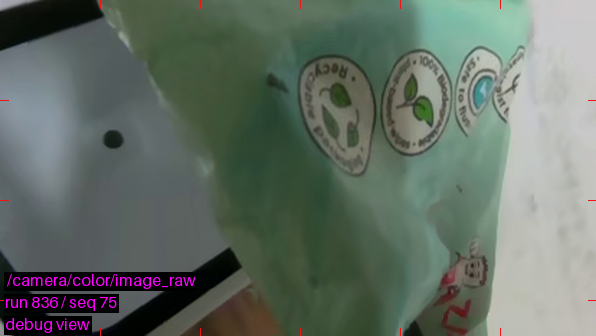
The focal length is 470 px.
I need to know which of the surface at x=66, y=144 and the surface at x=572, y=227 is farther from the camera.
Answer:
surface at x=572, y=227
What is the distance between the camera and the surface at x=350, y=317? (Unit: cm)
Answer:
6.7
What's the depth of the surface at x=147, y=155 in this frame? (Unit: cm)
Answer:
11.1
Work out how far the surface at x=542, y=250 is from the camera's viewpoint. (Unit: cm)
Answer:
17.5
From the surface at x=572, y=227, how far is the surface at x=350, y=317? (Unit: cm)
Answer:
13.3
